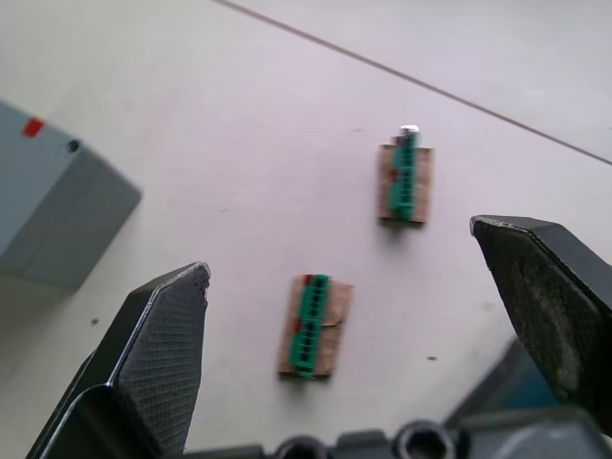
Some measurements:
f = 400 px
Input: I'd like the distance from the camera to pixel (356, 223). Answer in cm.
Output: 20.3 cm
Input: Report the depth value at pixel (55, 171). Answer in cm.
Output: 16.5 cm
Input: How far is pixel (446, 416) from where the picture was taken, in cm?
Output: 17.2 cm
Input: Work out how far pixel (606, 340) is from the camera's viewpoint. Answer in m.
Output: 0.058 m
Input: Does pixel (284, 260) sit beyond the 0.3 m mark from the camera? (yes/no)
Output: No
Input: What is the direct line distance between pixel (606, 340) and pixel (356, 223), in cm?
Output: 14.8 cm
